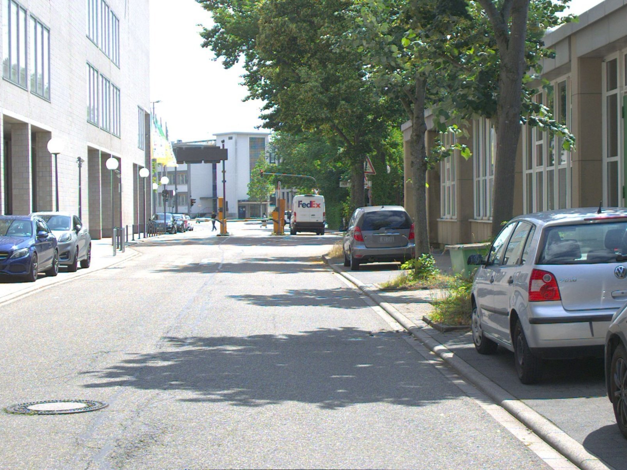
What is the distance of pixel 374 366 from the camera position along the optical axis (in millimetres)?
13482

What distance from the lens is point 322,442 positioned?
9.00 m

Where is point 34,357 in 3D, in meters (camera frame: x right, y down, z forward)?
(-3.02, 1.32, 14.51)

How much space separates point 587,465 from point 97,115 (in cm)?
5922

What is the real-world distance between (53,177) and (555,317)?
45.8 metres

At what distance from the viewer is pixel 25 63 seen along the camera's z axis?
152 feet

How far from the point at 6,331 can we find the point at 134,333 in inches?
77.5

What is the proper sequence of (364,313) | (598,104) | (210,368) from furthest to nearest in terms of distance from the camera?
1. (598,104)
2. (364,313)
3. (210,368)

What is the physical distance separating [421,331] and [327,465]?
349 inches

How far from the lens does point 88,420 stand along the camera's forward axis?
9842 mm

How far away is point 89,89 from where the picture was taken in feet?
206

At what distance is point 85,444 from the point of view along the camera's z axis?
8.85 m

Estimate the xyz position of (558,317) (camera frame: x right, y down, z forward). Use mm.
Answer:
(2019, 676, 11115)

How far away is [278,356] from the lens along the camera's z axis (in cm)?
1448

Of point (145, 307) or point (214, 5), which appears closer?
point (145, 307)

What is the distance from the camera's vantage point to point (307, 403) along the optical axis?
1080 cm

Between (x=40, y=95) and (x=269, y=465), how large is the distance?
43203 mm

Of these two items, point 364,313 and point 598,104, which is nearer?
point 364,313

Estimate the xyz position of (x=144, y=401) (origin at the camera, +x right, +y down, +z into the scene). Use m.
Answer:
(-1.38, 1.35, 10.92)

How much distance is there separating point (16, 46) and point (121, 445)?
124ft

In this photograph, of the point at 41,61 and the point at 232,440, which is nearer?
the point at 232,440

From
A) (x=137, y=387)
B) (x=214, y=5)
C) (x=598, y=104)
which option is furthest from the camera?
(x=214, y=5)

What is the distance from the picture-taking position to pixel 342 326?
18015 millimetres
